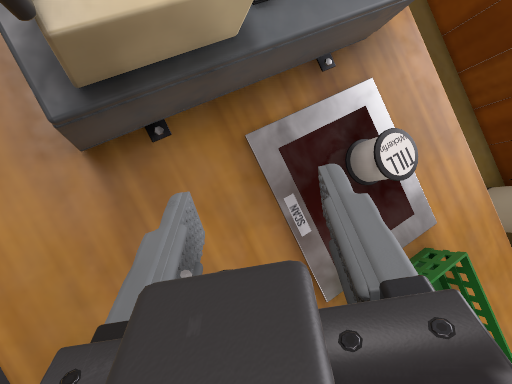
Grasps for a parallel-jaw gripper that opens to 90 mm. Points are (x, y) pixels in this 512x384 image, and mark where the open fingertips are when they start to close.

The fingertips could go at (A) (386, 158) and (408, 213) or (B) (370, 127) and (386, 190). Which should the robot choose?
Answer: B

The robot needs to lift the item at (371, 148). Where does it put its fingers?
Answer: [[370, 126], [386, 191]]

